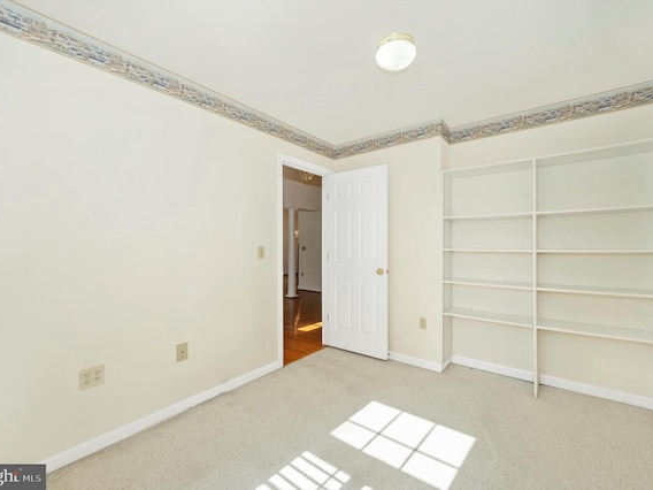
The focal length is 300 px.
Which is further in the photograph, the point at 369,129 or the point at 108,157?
the point at 369,129

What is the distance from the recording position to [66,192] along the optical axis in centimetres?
176

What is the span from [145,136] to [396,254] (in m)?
2.44

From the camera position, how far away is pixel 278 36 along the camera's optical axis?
5.82ft

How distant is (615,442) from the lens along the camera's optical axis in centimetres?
182

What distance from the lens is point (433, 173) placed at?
294 centimetres

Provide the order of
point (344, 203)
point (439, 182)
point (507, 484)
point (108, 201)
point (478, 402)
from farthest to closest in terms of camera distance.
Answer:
point (344, 203), point (439, 182), point (478, 402), point (108, 201), point (507, 484)

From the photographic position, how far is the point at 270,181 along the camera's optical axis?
292cm

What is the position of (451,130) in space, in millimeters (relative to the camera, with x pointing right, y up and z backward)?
(1299, 1185, -3084)

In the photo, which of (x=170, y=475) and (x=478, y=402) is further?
(x=478, y=402)

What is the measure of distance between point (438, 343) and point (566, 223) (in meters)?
1.53

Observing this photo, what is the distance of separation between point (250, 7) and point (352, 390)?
2717mm

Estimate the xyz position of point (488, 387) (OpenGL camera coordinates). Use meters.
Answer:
(1.40, -1.23, -2.57)

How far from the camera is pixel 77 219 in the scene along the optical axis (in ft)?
5.90

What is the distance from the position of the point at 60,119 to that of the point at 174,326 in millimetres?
1439

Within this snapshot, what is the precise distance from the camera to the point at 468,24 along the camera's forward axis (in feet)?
5.40

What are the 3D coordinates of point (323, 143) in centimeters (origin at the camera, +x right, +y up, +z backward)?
(-2, 119, -353)

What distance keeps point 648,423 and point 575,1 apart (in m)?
2.67

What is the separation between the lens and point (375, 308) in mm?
3228

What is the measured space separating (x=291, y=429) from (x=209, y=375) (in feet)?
2.75

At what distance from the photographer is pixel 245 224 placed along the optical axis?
2.71 metres

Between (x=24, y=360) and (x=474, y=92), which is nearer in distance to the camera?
(x=24, y=360)

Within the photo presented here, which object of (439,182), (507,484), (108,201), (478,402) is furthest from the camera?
(439,182)
